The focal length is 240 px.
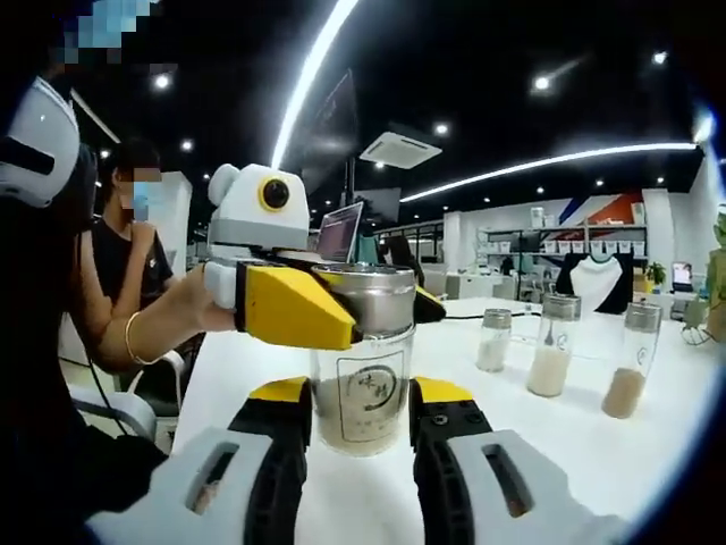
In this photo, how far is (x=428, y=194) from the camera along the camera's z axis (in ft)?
16.842

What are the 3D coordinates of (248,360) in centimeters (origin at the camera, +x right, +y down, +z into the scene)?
(-16.8, 13.3, 31.6)

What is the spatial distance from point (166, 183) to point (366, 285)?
17.542 feet

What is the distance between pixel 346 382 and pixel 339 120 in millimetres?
882

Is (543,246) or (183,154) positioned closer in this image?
(183,154)

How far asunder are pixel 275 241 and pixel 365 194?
7.056 ft

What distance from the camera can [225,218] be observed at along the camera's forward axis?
0.470 ft

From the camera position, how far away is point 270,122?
106.25 inches

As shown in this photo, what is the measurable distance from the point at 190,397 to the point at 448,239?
576.6 cm

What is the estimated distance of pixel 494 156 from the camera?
3227 millimetres

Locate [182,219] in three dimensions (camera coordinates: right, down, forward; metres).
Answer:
(-3.984, -1.179, 4.173)

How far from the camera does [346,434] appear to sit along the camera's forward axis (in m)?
0.082

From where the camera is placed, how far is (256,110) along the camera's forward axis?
2384 millimetres

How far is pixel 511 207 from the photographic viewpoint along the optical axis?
14.851 feet

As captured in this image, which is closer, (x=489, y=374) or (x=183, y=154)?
(x=489, y=374)

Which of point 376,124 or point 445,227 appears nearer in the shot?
point 376,124

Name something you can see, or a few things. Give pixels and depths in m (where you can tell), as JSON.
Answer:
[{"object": "square label", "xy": [364, 388], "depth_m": 0.079}, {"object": "seasoning bottle", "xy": [363, 360], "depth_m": 0.078}, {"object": "white table", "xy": [591, 455]}]

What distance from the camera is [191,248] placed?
16.847 ft
